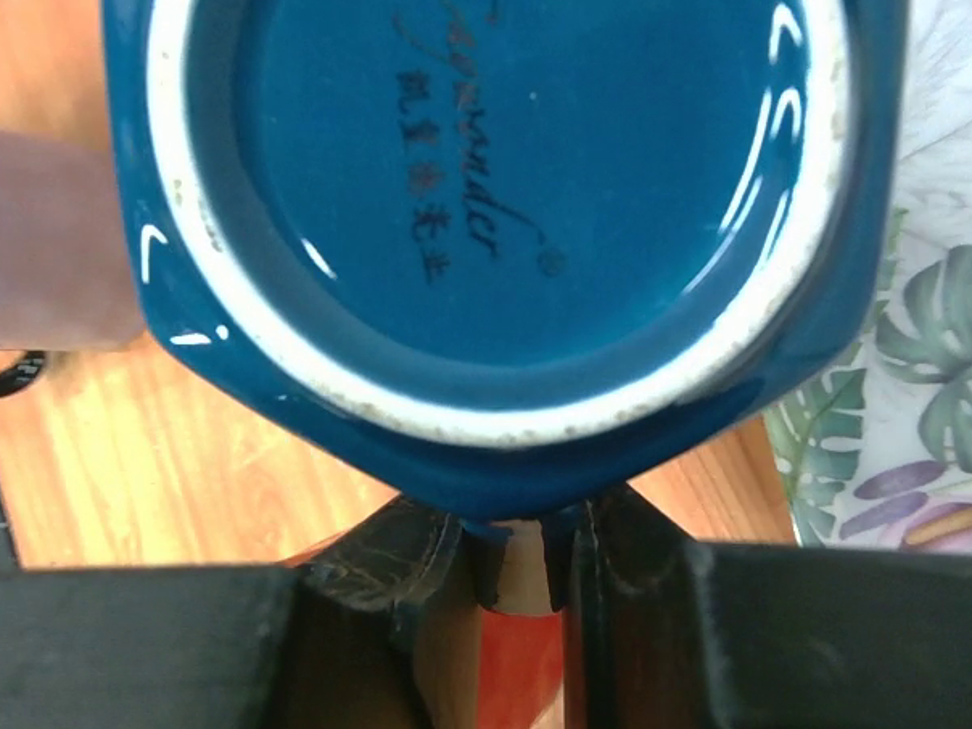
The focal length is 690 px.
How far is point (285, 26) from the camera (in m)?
0.070
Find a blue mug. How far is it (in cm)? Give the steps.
Location: (507, 206)
Endpoints: (131, 251), (879, 251)
Apparent size = 879 − 131 = 748 px
Real size ≈ 8.0 cm
Distance from the camera = focal length × real size / apparent size = 690 × 8.0 / 748 = 7.4 cm
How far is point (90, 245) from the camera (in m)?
0.264
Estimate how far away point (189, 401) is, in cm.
29.3
